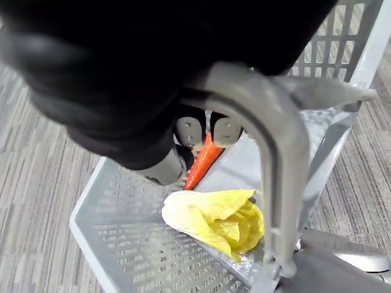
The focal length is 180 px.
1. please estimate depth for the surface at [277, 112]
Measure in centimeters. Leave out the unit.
6.1
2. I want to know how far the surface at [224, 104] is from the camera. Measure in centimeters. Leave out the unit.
6.6
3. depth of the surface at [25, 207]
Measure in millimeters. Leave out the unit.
897
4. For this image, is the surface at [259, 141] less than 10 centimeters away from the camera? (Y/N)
Y
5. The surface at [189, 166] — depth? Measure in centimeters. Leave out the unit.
12.2
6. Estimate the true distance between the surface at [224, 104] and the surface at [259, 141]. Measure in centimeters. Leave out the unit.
2.1
